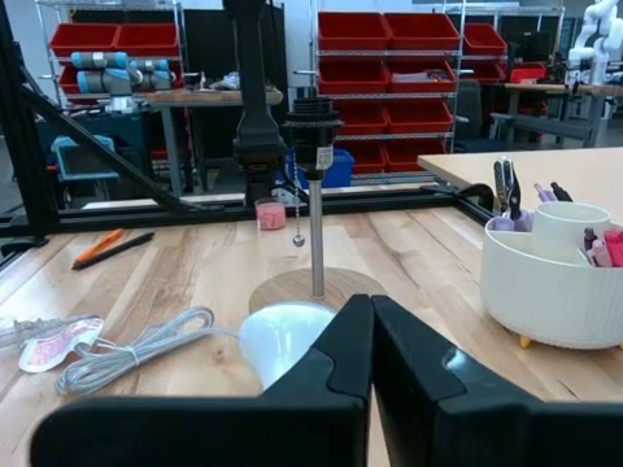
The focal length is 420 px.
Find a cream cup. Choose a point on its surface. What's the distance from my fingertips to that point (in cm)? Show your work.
Where the fingertips would meet: at (371, 305), depth ≈ 10.9 cm
Cream cup: at (569, 278), depth ≈ 33.8 cm
Ahead = object depth − fingertip depth = 33.8 − 10.9 = 22.9 cm
Right of the fingertips ≈ 18.2 cm
Down from the fingertips ≈ 1.7 cm
Total distance = √(ahead² + right² + down²) = √(22.9² + 18.2² + 1.7²) = 29.3 cm
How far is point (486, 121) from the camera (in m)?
3.939
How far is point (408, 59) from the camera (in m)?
3.244
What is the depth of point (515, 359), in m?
0.377
